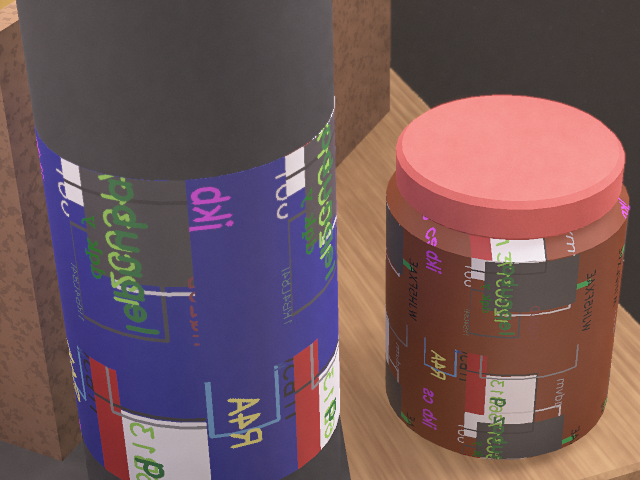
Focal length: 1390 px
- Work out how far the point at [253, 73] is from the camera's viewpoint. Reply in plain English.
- 14.3 inches or so.
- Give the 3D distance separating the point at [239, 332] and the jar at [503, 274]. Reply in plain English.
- Just about 3.9 inches.
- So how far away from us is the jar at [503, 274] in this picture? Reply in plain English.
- I'd say 17.9 inches.
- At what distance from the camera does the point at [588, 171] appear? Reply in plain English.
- It's about 18.1 inches away.
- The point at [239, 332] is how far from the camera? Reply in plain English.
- Around 15.9 inches.
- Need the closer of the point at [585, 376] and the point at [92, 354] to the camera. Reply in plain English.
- The point at [92, 354] is nearer the lens.
